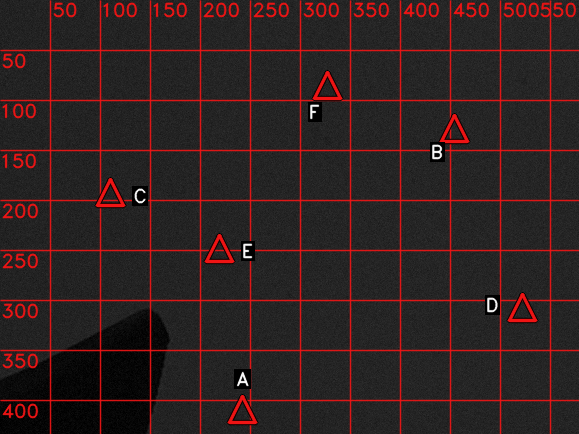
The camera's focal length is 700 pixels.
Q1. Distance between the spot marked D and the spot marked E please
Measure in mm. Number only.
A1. 206

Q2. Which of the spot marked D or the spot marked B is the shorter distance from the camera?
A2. spot marked D

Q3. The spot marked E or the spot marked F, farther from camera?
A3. spot marked F

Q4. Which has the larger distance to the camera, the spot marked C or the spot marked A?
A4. spot marked C

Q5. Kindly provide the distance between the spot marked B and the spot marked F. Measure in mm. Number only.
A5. 106

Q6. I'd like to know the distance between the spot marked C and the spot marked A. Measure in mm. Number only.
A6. 178

